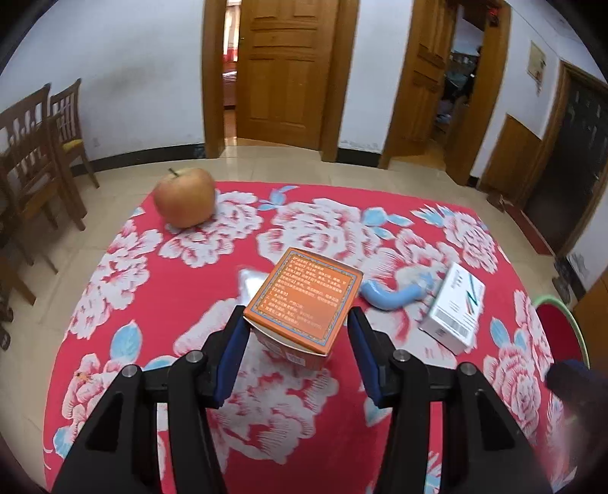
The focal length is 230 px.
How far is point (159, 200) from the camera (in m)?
0.203
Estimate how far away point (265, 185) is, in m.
0.314
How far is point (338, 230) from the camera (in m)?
0.258
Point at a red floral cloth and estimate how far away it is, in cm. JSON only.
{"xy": [292, 426], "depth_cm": 11.9}
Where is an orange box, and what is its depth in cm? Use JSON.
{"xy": [296, 314], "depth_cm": 10.4}
